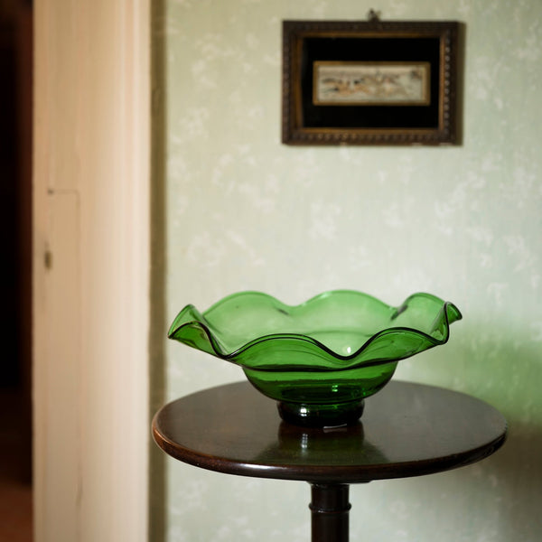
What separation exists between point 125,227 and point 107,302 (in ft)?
0.65

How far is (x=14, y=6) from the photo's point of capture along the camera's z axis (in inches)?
170

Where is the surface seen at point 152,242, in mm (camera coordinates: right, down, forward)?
(-287, -69, 1746)

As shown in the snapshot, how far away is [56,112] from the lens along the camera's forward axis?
1832 mm

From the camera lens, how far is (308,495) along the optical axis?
176cm

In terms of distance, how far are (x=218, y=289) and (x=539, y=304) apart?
791mm

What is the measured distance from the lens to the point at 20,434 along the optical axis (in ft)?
11.7

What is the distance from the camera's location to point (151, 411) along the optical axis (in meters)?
1.75

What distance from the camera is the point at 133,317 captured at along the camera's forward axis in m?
1.73

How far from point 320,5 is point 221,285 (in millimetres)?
706

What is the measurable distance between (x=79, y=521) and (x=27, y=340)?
6.18 ft

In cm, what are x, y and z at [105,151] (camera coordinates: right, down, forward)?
(-41, -29, 177)

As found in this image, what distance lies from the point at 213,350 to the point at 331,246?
26.6 inches

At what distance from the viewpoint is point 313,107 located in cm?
172

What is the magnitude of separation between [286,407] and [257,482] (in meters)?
0.60

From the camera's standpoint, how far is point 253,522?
1.78m

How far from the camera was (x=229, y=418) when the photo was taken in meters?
1.29

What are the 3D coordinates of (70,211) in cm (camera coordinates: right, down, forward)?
(-51, -15, 184)
